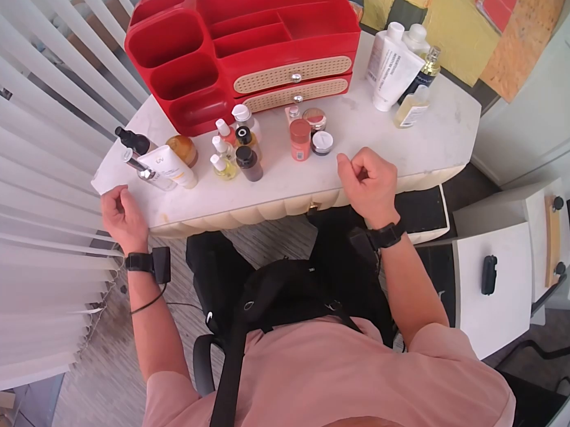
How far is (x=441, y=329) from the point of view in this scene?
0.32 metres

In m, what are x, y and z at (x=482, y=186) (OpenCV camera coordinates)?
(0.996, -0.132, 0.968)

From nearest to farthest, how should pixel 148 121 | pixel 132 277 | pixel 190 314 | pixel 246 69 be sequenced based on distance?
1. pixel 246 69
2. pixel 132 277
3. pixel 148 121
4. pixel 190 314

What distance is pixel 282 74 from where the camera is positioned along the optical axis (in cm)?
35.2

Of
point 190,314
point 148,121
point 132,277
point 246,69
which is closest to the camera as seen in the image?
point 246,69

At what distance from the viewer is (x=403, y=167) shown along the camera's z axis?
0.43m

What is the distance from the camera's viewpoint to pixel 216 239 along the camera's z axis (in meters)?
0.66

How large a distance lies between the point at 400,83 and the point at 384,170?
0.17m

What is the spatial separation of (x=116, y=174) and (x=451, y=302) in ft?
2.97

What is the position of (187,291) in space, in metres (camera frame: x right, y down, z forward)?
(-0.451, 0.365, 1.064)

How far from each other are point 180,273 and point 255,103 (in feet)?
3.09

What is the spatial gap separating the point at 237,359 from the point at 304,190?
0.30 m

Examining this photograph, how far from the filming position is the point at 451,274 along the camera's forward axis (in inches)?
22.51

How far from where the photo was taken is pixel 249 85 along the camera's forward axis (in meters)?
0.36

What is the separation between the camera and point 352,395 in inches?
8.27

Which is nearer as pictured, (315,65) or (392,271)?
(315,65)

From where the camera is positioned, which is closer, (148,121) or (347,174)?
(347,174)

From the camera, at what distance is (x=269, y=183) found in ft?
1.44

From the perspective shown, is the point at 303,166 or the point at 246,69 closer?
the point at 246,69

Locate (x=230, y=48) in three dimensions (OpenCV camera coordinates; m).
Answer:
(-0.081, -0.255, 0.318)

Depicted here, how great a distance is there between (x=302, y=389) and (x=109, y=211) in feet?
1.41

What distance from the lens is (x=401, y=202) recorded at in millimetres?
559

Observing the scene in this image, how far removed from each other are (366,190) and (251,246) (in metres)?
0.82
